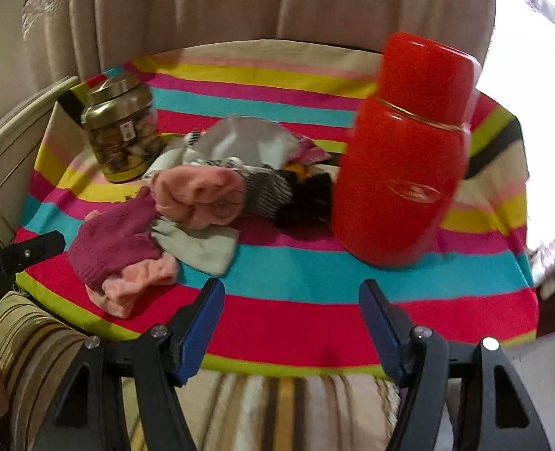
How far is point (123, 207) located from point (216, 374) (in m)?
0.220

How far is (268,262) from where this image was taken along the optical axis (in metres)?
0.271

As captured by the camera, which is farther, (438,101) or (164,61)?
(164,61)

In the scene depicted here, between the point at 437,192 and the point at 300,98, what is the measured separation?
45.0 centimetres

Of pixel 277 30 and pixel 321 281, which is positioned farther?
pixel 277 30

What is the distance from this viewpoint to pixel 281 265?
26.9 centimetres

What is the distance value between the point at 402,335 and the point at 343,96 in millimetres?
581

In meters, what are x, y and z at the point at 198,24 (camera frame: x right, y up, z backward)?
(-0.205, 0.492, -0.449)

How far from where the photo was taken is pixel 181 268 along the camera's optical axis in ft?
0.871

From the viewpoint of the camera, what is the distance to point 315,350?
0.206 m

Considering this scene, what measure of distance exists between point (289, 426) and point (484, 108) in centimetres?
55.8

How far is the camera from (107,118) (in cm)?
29.0

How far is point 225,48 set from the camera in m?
0.496

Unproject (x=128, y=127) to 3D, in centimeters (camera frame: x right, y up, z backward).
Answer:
(-23.6, 15.0, -32.0)

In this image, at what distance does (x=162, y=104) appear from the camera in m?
0.513

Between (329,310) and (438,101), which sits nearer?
(438,101)

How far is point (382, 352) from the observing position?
7.9 centimetres
